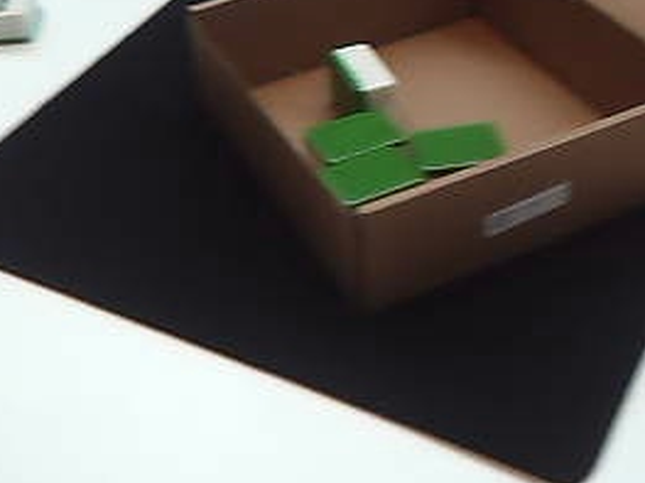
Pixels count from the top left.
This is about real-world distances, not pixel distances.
Distance (pixel x=324, y=479, pixel x=427, y=194): 12.4 cm.
viewer distance to pixel x=13, y=131: 62.5 cm.
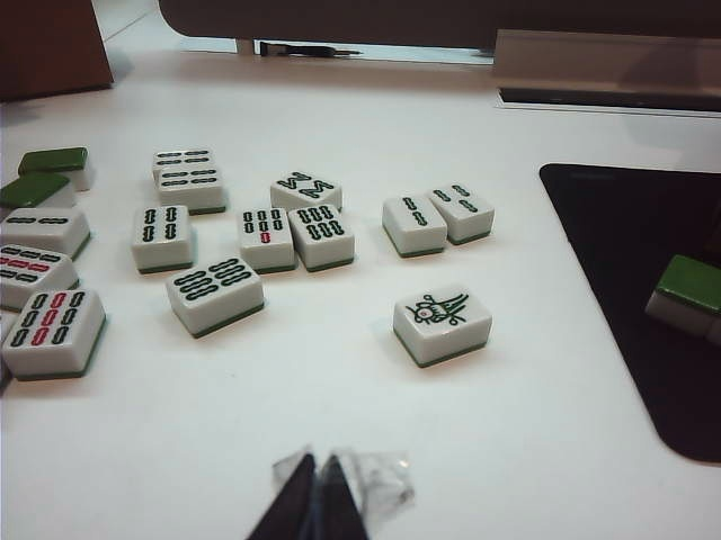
Distance (pixel x=384, y=324, pixel x=544, y=142): 30.3 cm.
viewer distance to pixel x=544, y=142: 49.7 cm.
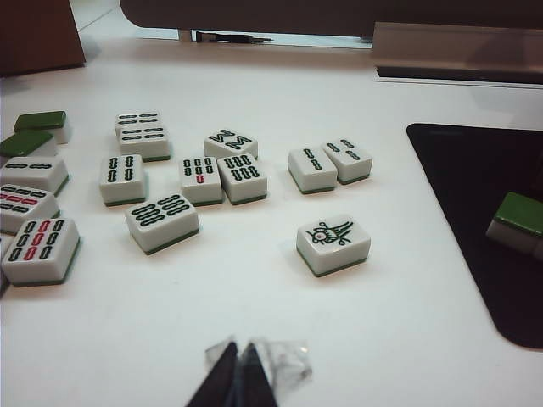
Distance (pixel x=16, y=279, pixel x=460, y=253): 30.7 cm.
viewer distance to pixel x=19, y=391: 20.0 cm.
